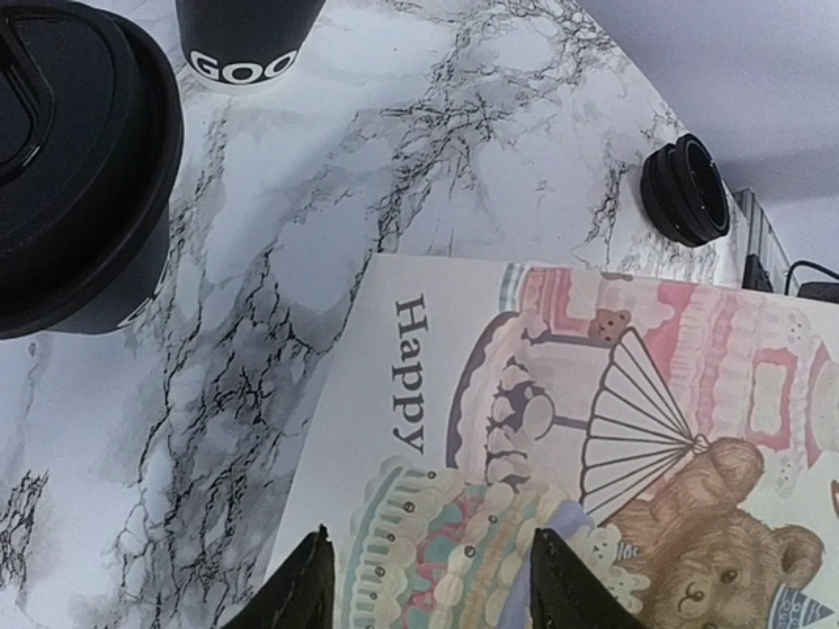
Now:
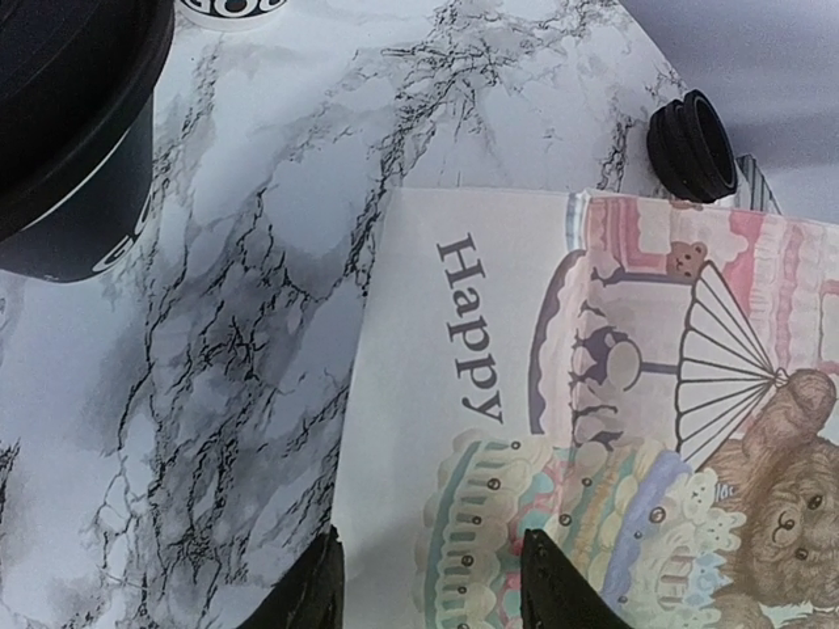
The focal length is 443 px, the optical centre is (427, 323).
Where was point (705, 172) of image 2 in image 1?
[696, 216]
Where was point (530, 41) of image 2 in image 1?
[525, 92]
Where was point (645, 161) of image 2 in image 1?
[638, 206]
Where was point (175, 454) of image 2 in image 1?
[189, 487]
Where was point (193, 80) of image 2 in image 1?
[204, 144]
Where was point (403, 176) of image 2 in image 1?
[399, 235]
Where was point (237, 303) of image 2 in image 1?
[247, 354]
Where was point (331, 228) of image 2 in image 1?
[331, 286]
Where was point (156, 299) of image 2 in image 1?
[174, 350]
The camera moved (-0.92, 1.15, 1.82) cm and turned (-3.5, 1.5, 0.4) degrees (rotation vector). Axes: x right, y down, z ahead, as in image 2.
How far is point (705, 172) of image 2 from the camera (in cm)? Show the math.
Match in image 1: (696, 216)
Lens distortion: too large to triangulate
Estimated depth ≈ 27.4 cm
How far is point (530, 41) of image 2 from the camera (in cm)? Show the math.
Match in image 1: (525, 92)
Lens distortion: too large to triangulate
Estimated depth ≈ 26.3 cm
